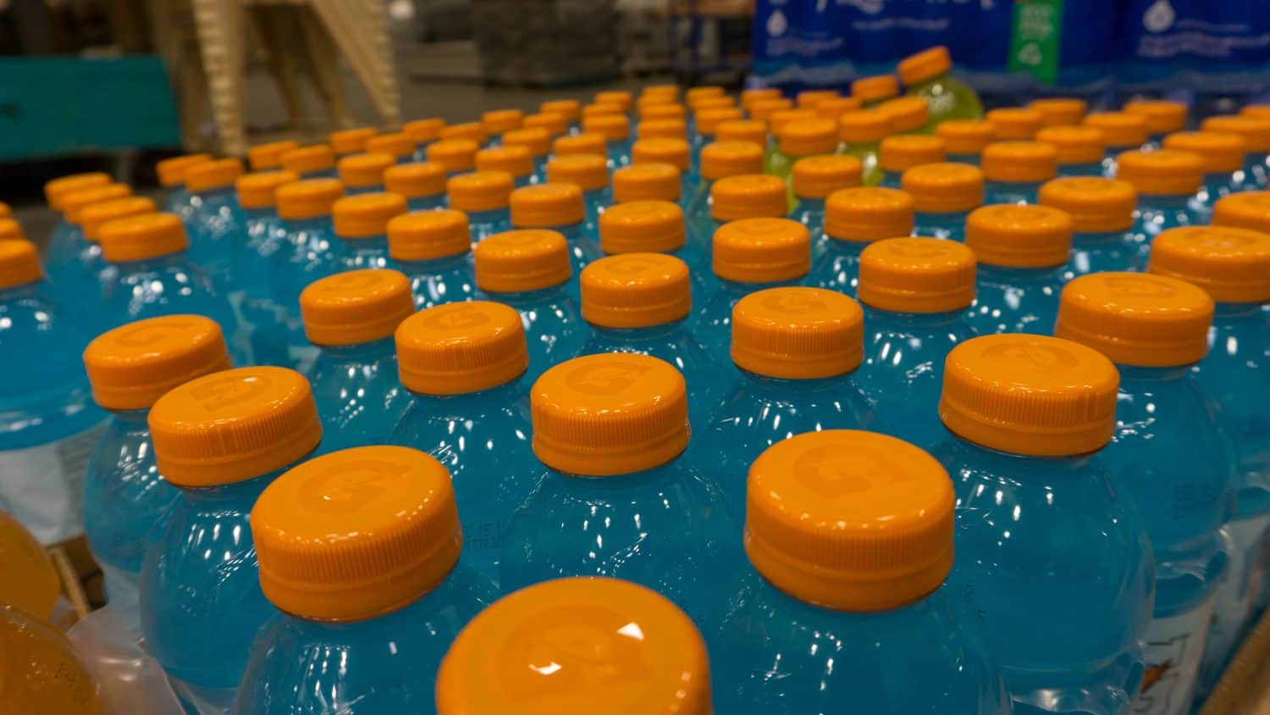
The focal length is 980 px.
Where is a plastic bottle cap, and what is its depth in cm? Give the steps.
Pixel: (356, 532)
Edge pixels: (259, 560), (452, 504)
Apparent size = sqrt((452 - 259)^2 + (560 - 504)^2) = 201 px
True size ≈ 4.0 cm
Depth = focal length * true size / apparent size = 980 * 4.0 / 201 = 19.5 cm
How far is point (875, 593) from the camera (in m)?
0.183
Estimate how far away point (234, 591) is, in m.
0.261
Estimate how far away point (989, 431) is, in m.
0.231
